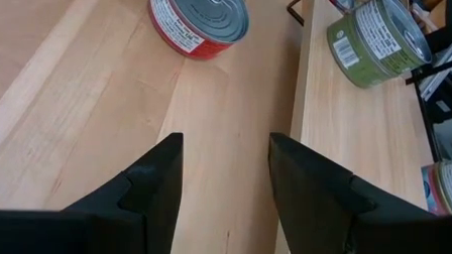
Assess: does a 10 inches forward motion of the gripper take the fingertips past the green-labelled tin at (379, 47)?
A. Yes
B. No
A
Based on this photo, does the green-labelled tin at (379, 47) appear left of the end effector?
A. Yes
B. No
B
